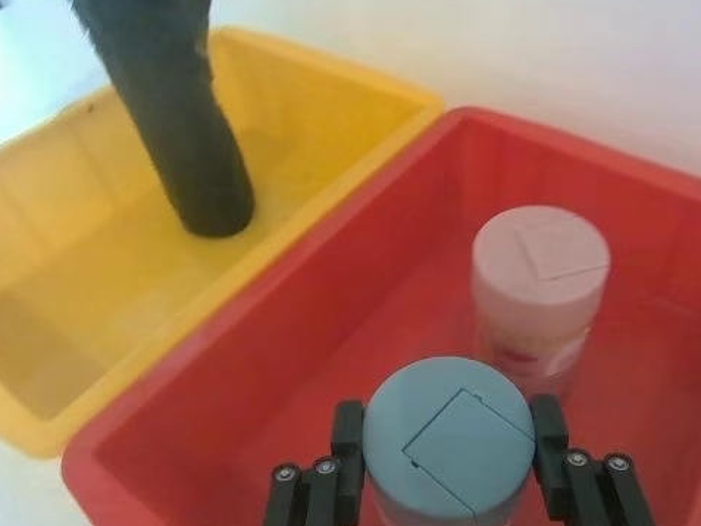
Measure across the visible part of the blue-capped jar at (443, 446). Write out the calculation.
Physical size: about 4.5 cm
Edges: (363, 446), (534, 446)
Size in the image = 534 - 363 = 171 px
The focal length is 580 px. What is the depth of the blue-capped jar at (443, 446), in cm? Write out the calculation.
Depth = focal length * physical size / size in the image = 580 * 4.5 / 171 = 15.3 cm
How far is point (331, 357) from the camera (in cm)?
30.7
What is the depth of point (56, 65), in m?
0.51
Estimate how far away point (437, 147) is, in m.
0.31
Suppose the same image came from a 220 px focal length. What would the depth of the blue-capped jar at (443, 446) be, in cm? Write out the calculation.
Depth = focal length * physical size / size in the image = 220 * 4.5 / 171 = 5.8 cm
